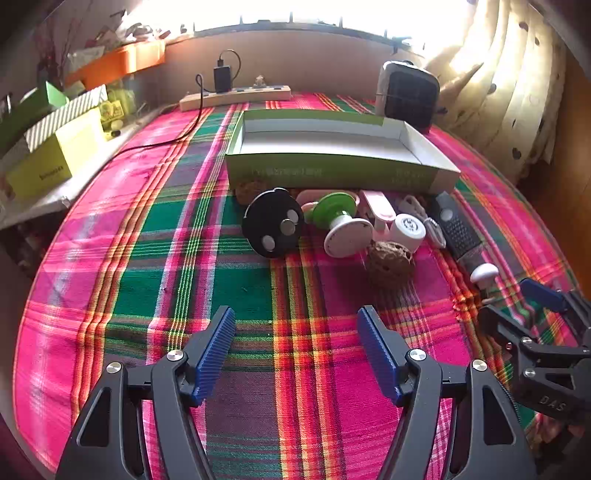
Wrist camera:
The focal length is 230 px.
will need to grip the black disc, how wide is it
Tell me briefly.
About 4.1 cm, judging by the image.
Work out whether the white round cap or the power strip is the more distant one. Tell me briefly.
The power strip is the more distant one.
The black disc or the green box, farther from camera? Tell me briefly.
I think the green box.
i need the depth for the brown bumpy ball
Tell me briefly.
It's 12.5 cm away.
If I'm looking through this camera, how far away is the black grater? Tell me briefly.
15.5 cm.
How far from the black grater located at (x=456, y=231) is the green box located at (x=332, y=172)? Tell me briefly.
11.9 cm
